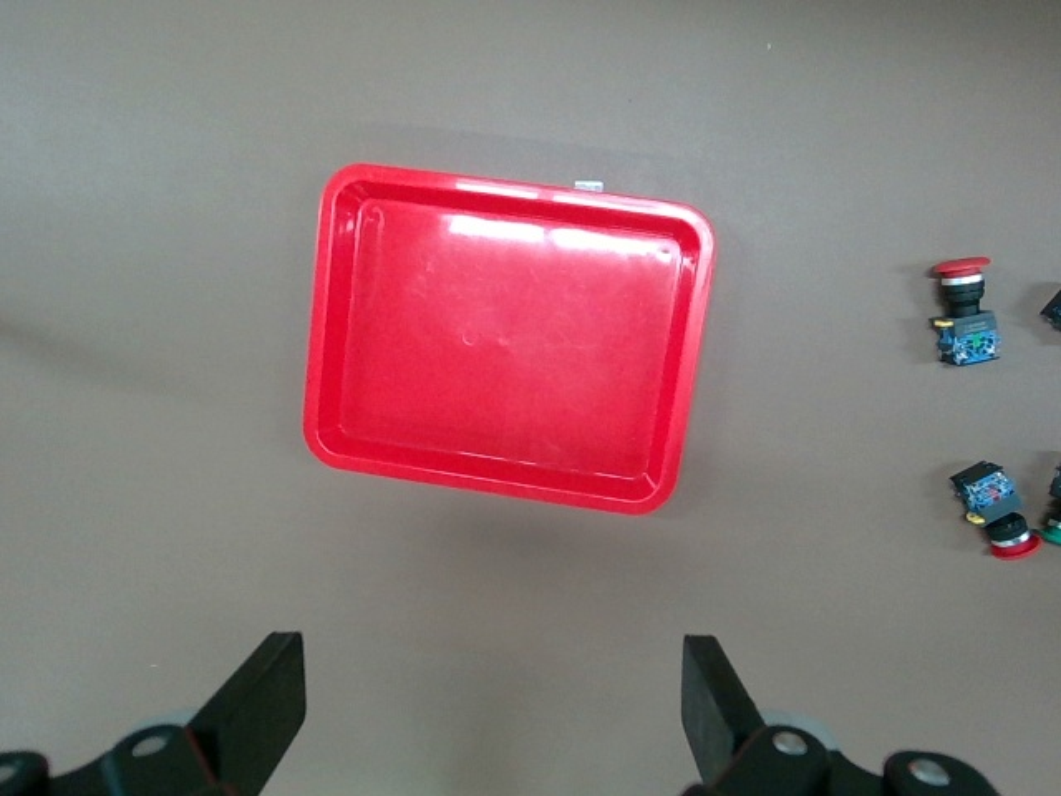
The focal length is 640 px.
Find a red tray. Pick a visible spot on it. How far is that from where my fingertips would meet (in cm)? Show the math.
Where the fingertips would meet: at (495, 648), depth ~ 16.4 cm
Red tray: at (506, 330), depth ~ 57.1 cm
Forward = object depth - fingertip depth = 57.1 - 16.4 = 40.7 cm
Right of the fingertips ~ -1.6 cm
Down from the fingertips ~ -12.8 cm
Total distance = sqrt(forward**2 + right**2 + down**2) = sqrt(40.7**2 + (-1.6)**2 + (-12.8)**2) = 42.7 cm
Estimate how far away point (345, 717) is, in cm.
64.8
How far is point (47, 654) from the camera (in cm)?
66.8
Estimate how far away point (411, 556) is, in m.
0.614
